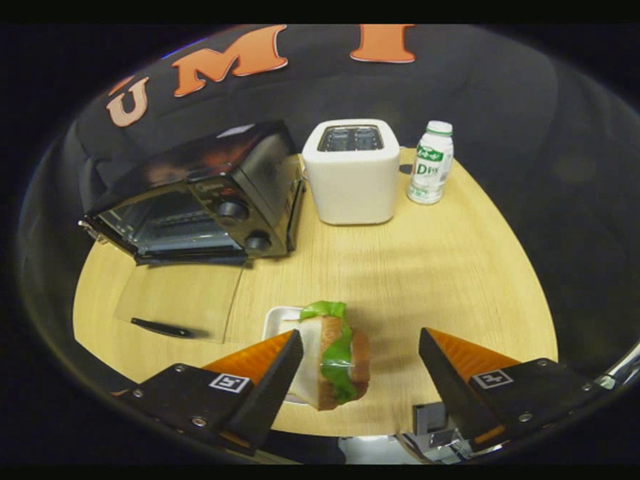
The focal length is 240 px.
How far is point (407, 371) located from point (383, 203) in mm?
253

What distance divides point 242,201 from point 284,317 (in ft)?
0.54

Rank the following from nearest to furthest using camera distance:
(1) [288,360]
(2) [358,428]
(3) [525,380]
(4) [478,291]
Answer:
1. (3) [525,380]
2. (1) [288,360]
3. (2) [358,428]
4. (4) [478,291]

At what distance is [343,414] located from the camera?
0.20m

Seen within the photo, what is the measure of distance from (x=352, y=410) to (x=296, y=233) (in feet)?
0.99

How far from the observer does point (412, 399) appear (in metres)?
0.19

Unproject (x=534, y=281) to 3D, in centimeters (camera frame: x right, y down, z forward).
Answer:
(32.1, 6.7, 24.2)

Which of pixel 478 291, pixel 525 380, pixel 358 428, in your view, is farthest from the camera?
pixel 478 291

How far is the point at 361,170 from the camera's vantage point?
0.27m

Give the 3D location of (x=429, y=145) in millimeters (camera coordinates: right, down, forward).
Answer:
(149, -160, 286)

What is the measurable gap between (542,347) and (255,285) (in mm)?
431

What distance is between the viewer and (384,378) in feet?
0.71

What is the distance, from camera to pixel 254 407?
6.6cm

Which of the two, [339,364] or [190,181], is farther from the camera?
[190,181]

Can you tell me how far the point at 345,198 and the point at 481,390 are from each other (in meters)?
0.29

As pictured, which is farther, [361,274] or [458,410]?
[361,274]

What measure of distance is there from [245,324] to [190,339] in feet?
0.33

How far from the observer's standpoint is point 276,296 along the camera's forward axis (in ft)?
1.01

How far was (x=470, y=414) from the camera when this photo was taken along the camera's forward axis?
4.8 cm

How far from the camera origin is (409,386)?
0.20 m

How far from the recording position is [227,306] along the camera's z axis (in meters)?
0.31

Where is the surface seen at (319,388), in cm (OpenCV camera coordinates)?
(-0.5, 10.9, 12.4)

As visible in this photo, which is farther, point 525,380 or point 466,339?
point 466,339
